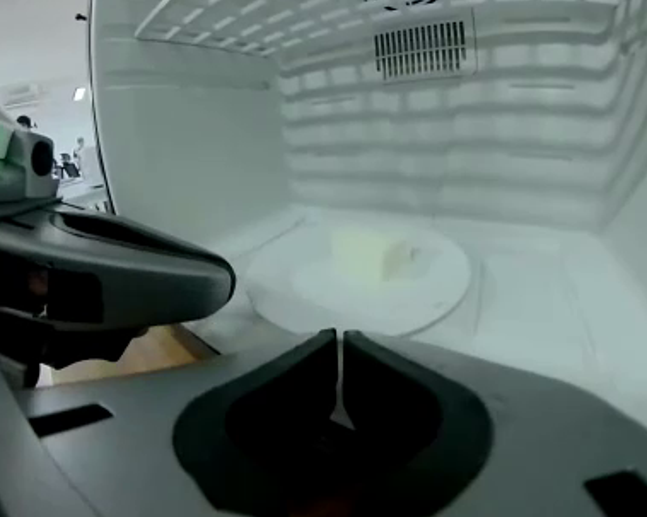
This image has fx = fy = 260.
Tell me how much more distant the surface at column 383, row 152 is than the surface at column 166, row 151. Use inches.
1.7
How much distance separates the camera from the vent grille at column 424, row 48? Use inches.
7.0
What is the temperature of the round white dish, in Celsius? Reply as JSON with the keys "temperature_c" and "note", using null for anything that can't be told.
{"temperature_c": null, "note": "The photo can't show how warm or cold the dish is."}
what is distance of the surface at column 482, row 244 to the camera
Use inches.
8.1
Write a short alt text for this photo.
Gripper reaching into a white ribbed compartment
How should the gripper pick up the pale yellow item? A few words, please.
Grip gently by its sides, in case it's soft
